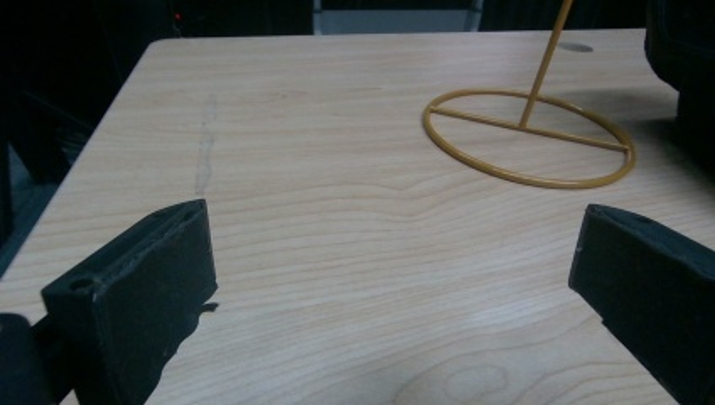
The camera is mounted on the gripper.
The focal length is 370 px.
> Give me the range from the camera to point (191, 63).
Roughly 0.394 m
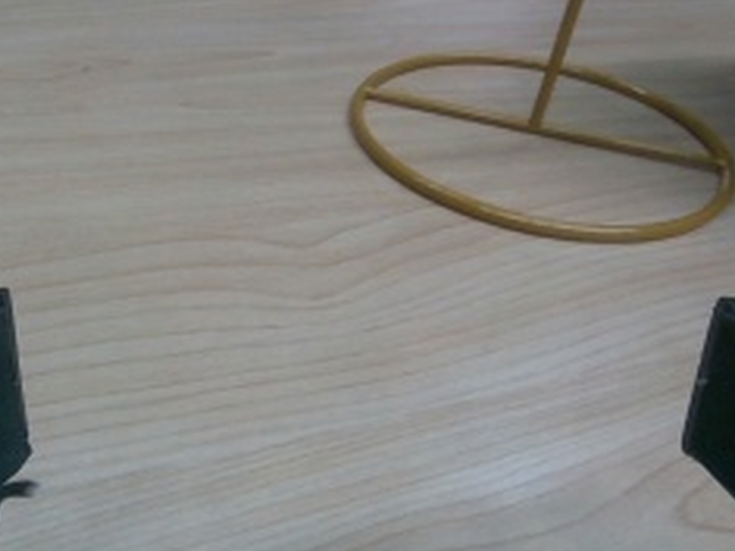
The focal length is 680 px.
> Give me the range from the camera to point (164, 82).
Roughly 0.308 m
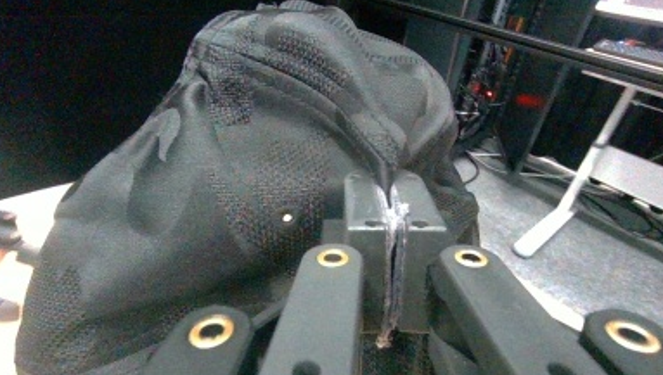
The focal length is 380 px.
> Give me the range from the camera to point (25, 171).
Roughly 1.171 m
